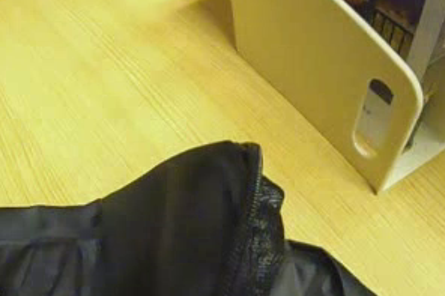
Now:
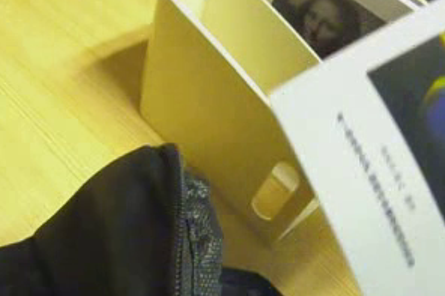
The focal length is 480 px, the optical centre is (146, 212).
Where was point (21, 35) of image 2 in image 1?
out of view
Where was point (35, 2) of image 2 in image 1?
out of view
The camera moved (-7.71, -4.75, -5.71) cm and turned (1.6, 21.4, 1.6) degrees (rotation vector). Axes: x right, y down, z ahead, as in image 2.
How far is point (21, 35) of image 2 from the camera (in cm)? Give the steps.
In image 1: out of view, so can't triangulate
Depth by eye ~ 53.4 cm
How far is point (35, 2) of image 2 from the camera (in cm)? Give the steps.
In image 1: out of view, so can't triangulate
Depth by eye ~ 56.3 cm
